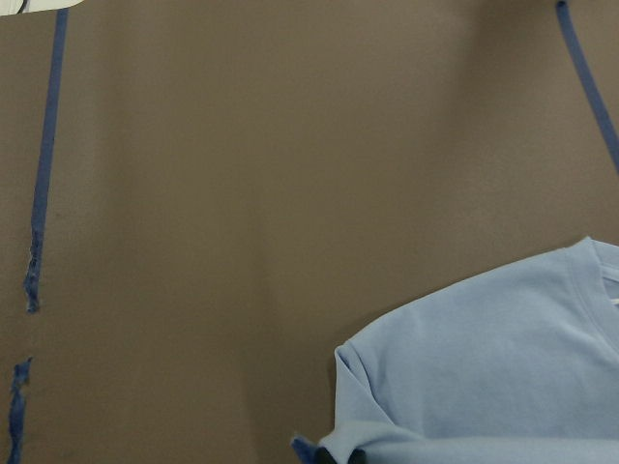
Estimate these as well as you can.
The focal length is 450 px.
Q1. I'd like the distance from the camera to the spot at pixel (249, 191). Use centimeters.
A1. 30.9 centimeters

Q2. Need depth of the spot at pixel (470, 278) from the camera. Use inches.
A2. 11.0 inches

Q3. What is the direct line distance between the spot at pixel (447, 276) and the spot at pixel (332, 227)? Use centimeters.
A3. 7.9 centimeters

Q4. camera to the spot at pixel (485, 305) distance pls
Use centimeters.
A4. 27.3 centimeters

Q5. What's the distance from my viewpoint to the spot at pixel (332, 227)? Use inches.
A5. 11.7 inches

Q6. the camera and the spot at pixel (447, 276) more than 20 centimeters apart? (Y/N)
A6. Y

